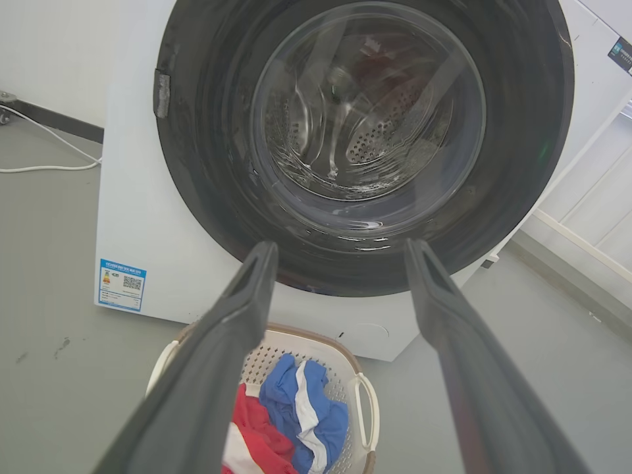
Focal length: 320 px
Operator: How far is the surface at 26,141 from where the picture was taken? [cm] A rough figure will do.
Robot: 91
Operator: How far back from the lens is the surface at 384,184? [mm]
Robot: 507
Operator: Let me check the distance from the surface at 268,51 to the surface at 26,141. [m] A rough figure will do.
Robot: 0.90
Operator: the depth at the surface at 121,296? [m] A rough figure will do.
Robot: 0.58
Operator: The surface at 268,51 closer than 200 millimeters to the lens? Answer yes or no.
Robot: No
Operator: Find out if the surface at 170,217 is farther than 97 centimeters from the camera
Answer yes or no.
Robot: No
